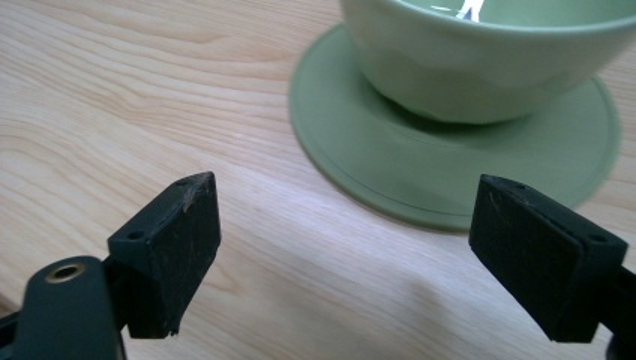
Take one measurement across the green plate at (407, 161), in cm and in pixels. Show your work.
Real size ≈ 14.4 cm
Opposite edges: (289, 106), (608, 173)
Size in pixels = √((608 − 289)² + (173 − 106)²) = 326 px
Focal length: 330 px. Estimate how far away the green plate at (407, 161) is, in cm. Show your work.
Distance from the camera = focal length × real size ÷ size in pixels = 330 × 14.4 ÷ 326 = 14.6 cm
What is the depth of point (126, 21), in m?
0.227
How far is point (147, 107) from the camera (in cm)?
17.8
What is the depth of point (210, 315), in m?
0.117
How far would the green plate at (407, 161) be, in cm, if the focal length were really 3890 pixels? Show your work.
Distance from the camera = focal length × real size ÷ size in pixels = 3890 × 14.4 ÷ 326 = 171.8 cm
